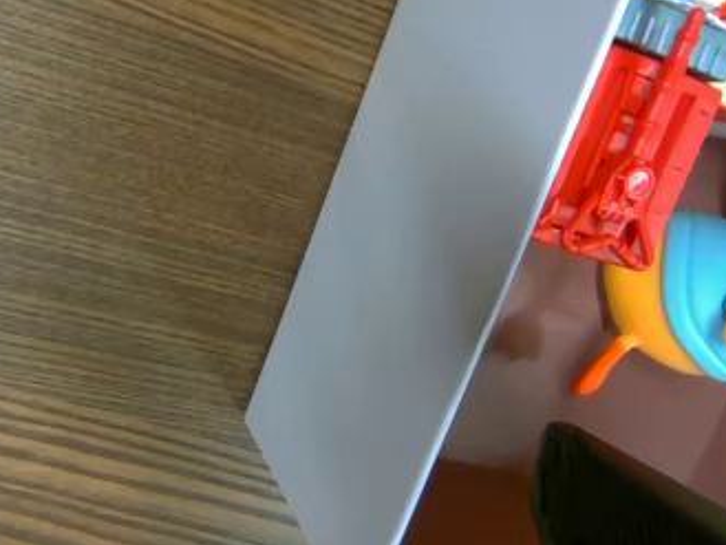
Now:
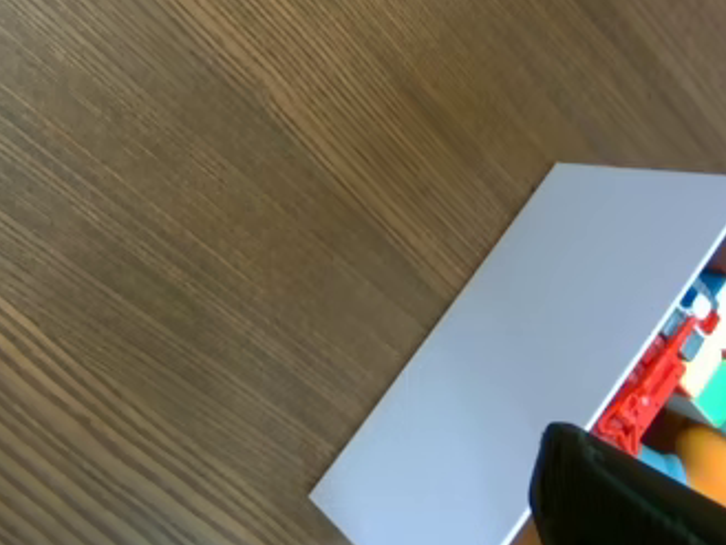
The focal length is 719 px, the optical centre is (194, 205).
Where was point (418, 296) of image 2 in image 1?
[304, 114]
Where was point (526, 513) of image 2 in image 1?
[438, 428]
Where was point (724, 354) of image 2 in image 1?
out of view
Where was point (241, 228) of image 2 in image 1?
out of view
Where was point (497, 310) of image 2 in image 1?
[401, 99]
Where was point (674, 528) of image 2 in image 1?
on the gripper
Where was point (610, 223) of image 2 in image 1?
out of view
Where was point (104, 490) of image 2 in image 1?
out of view
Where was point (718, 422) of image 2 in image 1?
out of view
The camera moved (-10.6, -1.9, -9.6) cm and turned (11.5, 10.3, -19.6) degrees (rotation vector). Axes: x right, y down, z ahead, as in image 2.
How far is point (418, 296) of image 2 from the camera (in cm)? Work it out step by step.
Same point in image 1: (304, 114)
Lens distortion: small
With the camera's turn undone = (304, 114) rotated by (-11.5, -10.3, 19.6) degrees = (175, 276)
Shift in x = 175 - 418 = -243 px
Pixels from centre = 175 - 194 = -19 px
Depth = (focal length * move right - pixels from centre * move ahead) / shift = (719 * (-10.6) - (-19) * (-9.6)) / (-243) = (-7621.4 - 182.4) / (-243) = -7803.8 / (-243) = 32.1 cm
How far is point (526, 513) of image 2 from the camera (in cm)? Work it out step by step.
Same point in image 1: (438, 428)
Lens distortion: small
With the camera's turn undone = (438, 428) rotated by (-11.5, -10.3, 19.6) degrees = (201, 639)
Shift in x = 201 - 526 = -325 px
Pixels from centre = 201 - 194 = 7 px
Depth = (focal length * move right - pixels from centre * move ahead) / shift = (719 * (-10.6) - 7 * (-9.6)) / (-325) = (-7621.4 - (-67.2)) / (-325) = -7554.2 / (-325) = 23.2 cm
